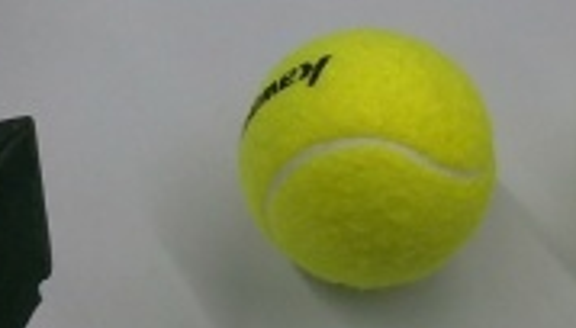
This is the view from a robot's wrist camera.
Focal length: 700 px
Which has the larger depth value, the spot at pixel 407,88 or the spot at pixel 172,46?
(A) the spot at pixel 172,46
(B) the spot at pixel 407,88
(A) the spot at pixel 172,46

Next, the distance between the spot at pixel 320,271 and the spot at pixel 146,8.
(A) 7 cm
(B) 13 cm
(B) 13 cm

I want to know how far the spot at pixel 146,8 is from the camera.
(A) 25 cm
(B) 52 cm
(A) 25 cm

Could you check which is nearer to the camera, the spot at pixel 352,98 or the spot at pixel 1,46?
(A) the spot at pixel 1,46
(B) the spot at pixel 352,98
(B) the spot at pixel 352,98

What distance is the spot at pixel 442,149 from the camera at?
(A) 15 cm
(B) 4 cm
(C) 30 cm
(D) 8 cm
(A) 15 cm

